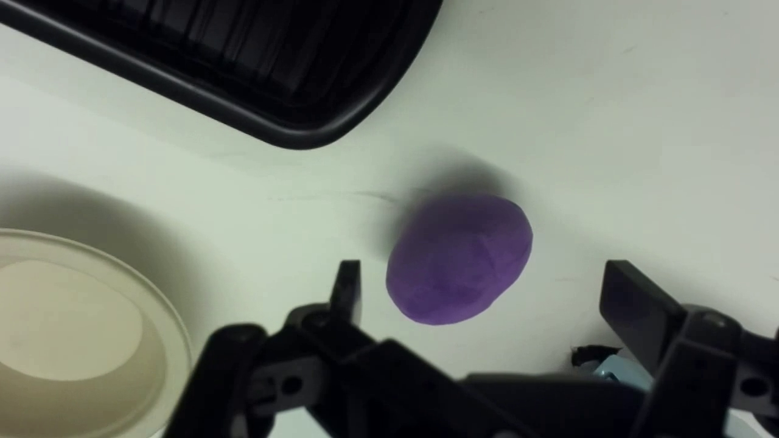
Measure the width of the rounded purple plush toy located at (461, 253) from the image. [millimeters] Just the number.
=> 86
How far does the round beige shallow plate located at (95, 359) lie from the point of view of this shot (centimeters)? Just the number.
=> 27.4
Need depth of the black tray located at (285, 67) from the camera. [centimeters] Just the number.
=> 22.3
